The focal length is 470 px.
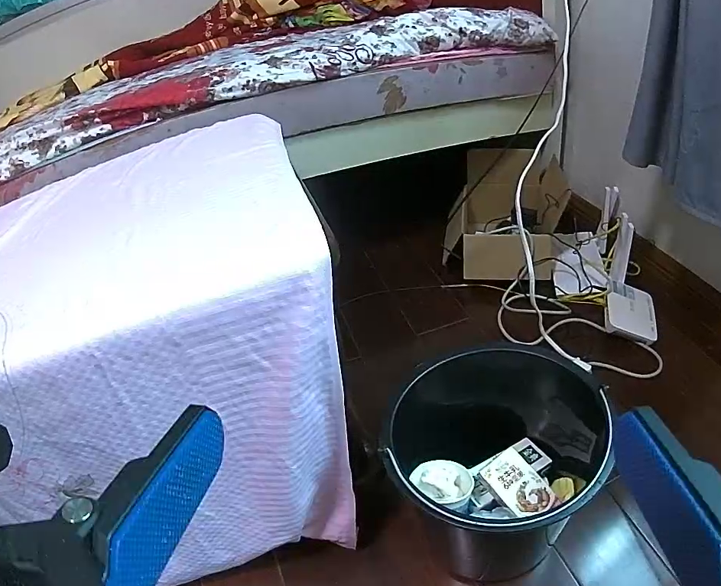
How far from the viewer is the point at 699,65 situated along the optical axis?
49.3 centimetres

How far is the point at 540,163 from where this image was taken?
3.673ft

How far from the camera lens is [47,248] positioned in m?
0.499

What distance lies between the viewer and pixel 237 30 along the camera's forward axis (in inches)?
59.45

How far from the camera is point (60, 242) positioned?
502mm

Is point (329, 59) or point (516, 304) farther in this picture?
point (516, 304)

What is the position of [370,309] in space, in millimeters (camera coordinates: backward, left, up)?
(-1019, -21, -36)

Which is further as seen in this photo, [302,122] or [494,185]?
[494,185]

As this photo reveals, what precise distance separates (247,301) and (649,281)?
3.016 feet

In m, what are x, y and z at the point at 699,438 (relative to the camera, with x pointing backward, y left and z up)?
(-0.603, -0.553, -0.253)

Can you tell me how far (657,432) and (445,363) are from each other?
1.475ft

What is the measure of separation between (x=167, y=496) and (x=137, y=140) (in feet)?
2.876

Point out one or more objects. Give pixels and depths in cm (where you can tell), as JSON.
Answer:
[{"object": "white cup", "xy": [440, 480], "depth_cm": 49.6}, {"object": "bed", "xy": [336, 84], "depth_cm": 86.5}, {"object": "open cardboard box", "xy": [492, 237], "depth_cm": 97.4}, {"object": "printed carton", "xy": [514, 486], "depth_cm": 48.5}, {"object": "black bucket", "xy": [492, 543]}, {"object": "white router", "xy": [629, 314], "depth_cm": 81.2}]

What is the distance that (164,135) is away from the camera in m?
0.810

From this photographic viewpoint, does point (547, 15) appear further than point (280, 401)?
Yes

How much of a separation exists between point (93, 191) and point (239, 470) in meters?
0.470

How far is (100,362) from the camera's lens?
1.177ft

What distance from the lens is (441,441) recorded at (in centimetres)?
58.7
